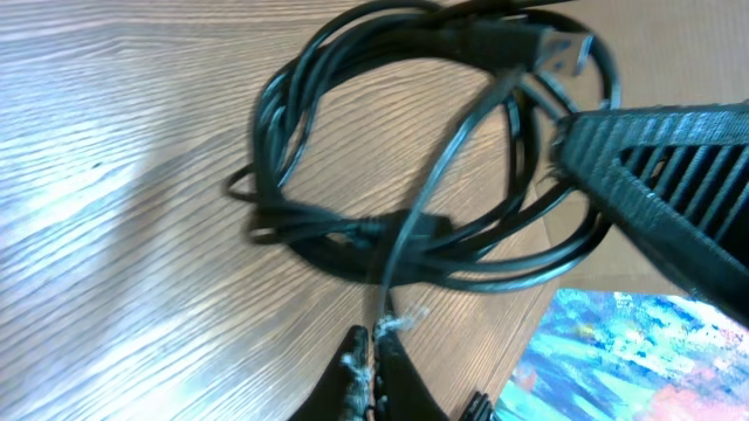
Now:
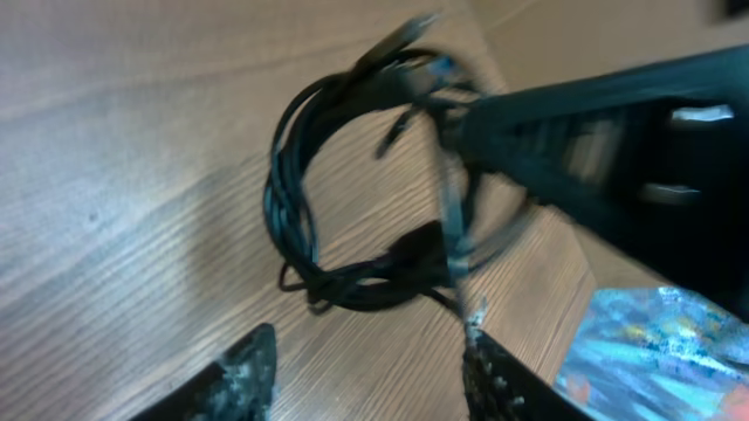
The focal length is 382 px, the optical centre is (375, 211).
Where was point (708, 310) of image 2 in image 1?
[654, 316]
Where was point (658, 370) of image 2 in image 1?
[600, 366]
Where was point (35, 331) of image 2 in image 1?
[26, 280]
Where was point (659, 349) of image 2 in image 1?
[605, 347]
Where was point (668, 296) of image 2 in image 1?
[622, 300]
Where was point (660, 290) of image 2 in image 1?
[616, 294]
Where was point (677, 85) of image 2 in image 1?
moved
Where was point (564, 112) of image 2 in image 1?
moved
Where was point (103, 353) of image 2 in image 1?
[97, 310]
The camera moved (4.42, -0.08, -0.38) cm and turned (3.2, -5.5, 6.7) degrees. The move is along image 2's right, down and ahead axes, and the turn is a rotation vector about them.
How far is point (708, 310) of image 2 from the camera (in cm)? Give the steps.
Same point in image 1: (654, 316)
Lens distortion: small
Corrected for the turn = (654, 316) rotated by (-3.2, 5.5, -6.7) degrees = (733, 310)
Shift in x = 733 − 708 = 25 px
Pixels from centre = 733 − 375 = 358 px
Depth = (focal length × move right − pixels from centre × move ahead) / shift = (382 × 4.42 − 358 × (-0.38)) / 25 = (1688.44 − (-136.04)) / 25 = 1824.48 / 25 = 73.0 cm
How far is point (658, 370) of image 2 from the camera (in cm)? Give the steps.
Same point in image 1: (600, 366)
Lens distortion: small
Corrected for the turn = (600, 366) rotated by (-3.2, 5.5, -6.7) degrees = (679, 371)
Shift in x = 679 − 658 = 21 px
Pixels from centre = 679 − 375 = 304 px
Depth = (focal length × move right − pixels from centre × move ahead) / shift = (382 × 4.42 − 304 × (-0.38)) / 21 = (1688.44 − (-115.52)) / 21 = 1803.96 / 21 = 85.9 cm
